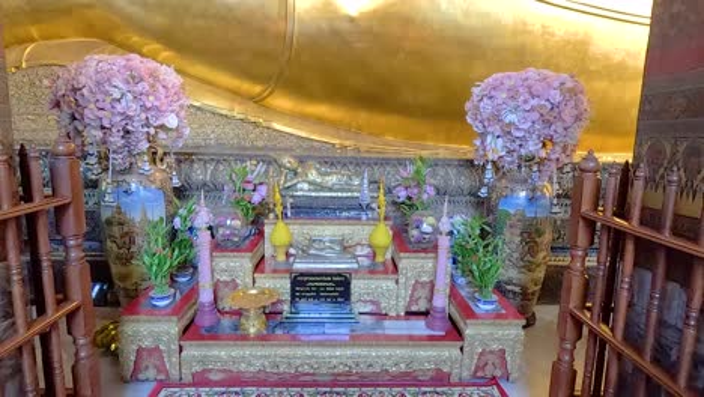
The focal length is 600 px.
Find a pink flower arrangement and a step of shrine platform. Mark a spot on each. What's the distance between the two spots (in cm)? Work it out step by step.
Pink flower arrangement: at (121, 104), depth ≈ 359.2 cm
Step of shrine platform: at (322, 352), depth ≈ 333.2 cm
Offset in the image plane ≈ 188.0 cm
Depth offset = 359.2 - 333.2 = 26.0 cm
Total distance = √(offset in the image plane² + depth offset²) = √(188.0² + 26.0²) = 189.8 cm
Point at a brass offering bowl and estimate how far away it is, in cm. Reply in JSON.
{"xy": [253, 307], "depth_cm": 334.4}
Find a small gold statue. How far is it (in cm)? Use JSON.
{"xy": [315, 178], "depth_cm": 464.5}
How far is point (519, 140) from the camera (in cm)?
375.0
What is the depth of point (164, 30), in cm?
495.4
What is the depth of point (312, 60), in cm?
509.8
